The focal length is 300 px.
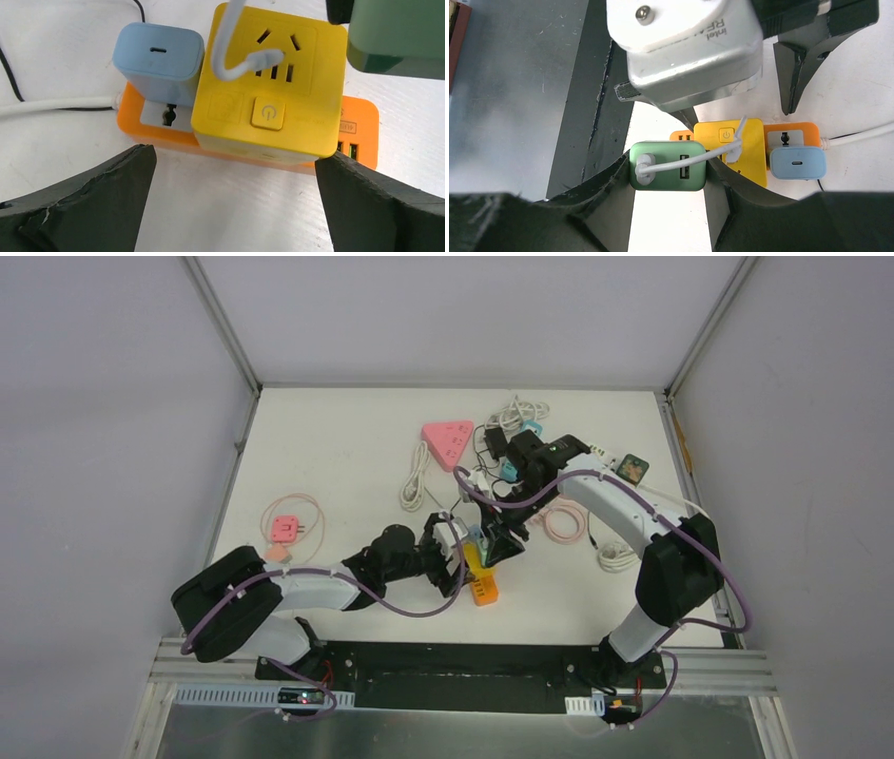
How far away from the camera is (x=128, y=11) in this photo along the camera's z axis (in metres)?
0.23

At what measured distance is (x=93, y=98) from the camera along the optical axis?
0.21 metres

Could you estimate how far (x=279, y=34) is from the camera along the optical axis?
126 millimetres

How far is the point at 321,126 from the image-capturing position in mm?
119

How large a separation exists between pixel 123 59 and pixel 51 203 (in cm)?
7.9

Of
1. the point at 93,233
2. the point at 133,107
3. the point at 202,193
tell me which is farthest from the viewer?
the point at 202,193

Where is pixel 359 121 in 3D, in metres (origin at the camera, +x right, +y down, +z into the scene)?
(0.081, -0.003, 0.172)

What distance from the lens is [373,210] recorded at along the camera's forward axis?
8.4 cm

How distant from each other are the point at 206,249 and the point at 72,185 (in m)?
0.12

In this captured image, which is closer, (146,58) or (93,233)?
(93,233)

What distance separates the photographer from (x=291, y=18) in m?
0.13

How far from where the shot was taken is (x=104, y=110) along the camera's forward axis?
0.720ft

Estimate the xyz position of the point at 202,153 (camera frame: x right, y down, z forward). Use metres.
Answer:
(-0.013, 0.017, 0.193)

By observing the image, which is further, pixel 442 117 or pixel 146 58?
pixel 442 117

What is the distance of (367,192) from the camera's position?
0.289 ft

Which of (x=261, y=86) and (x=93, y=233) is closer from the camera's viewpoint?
(x=93, y=233)

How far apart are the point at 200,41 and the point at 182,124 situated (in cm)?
5.3

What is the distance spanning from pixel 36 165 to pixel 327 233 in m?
0.20

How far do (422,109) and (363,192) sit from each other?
182mm

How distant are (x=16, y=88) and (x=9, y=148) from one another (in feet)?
0.14

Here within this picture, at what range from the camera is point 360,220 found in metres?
0.09

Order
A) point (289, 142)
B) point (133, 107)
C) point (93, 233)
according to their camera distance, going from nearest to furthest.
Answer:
point (93, 233) → point (289, 142) → point (133, 107)

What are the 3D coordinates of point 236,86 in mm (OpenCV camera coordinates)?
(6, -17, 124)
